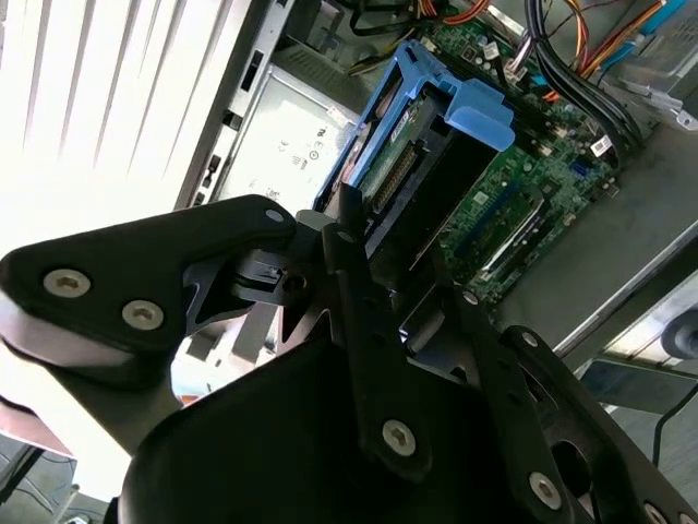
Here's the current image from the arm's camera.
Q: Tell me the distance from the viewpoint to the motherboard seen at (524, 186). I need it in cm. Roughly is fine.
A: That's 44 cm.
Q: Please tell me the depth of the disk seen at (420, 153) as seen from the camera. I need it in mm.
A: Depth: 123 mm.
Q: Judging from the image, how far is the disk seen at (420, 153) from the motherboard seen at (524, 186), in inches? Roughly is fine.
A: Estimated: 14 in.
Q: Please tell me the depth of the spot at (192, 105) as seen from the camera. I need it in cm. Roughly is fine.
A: Estimated at 46 cm.
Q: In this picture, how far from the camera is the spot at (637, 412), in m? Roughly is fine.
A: Around 0.62 m.
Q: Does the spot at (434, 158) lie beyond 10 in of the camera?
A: no
